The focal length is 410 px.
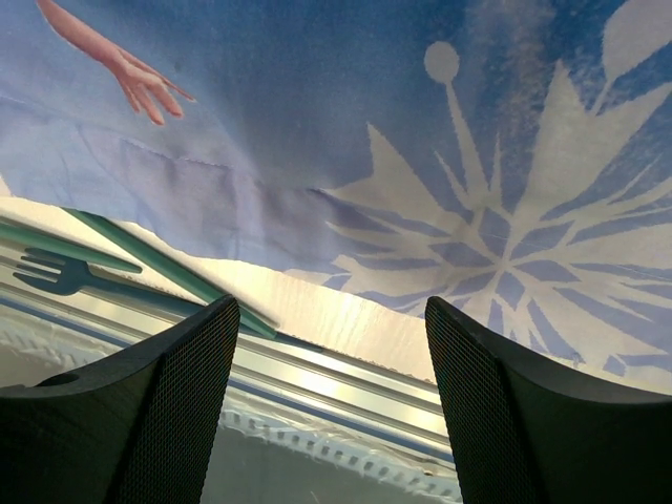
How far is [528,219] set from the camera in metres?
0.129

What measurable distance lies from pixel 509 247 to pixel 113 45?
0.466 feet

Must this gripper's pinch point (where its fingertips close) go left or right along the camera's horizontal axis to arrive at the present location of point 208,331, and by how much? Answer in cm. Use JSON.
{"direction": "left", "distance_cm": 3.3}

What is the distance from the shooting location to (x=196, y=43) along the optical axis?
0.118 m

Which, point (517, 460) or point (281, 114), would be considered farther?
point (281, 114)

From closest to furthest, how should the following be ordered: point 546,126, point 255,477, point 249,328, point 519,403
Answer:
point 519,403, point 546,126, point 249,328, point 255,477

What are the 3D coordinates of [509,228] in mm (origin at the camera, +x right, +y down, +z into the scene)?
(56, -8, 133)

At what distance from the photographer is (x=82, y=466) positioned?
0.203ft

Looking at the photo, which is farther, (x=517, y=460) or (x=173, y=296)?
(x=173, y=296)

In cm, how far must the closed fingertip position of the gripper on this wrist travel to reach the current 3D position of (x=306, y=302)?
4.3

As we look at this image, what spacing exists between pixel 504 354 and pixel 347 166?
0.075m

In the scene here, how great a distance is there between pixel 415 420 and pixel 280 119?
0.606 ft

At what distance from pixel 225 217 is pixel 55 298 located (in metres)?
0.159

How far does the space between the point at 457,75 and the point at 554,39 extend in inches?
0.90

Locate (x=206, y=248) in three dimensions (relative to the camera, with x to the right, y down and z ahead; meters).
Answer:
(-0.059, -0.002, 0.184)

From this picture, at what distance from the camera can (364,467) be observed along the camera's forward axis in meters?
0.297

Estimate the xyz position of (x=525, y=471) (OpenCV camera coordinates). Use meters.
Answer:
(0.033, 0.039, 0.072)

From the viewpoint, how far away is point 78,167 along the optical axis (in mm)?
172

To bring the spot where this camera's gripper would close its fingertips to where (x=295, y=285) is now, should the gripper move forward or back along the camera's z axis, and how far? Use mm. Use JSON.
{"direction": "forward", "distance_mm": 35}

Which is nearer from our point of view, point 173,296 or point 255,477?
point 173,296

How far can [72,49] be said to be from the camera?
0.129 metres

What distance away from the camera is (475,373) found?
0.317 feet

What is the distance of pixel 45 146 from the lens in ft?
0.554

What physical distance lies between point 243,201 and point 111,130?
0.177 ft

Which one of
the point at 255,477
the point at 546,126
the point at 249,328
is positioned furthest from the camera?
the point at 255,477

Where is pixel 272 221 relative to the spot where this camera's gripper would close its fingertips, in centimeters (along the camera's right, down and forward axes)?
(-2.3, -3.0, 1.1)

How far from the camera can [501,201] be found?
128 millimetres
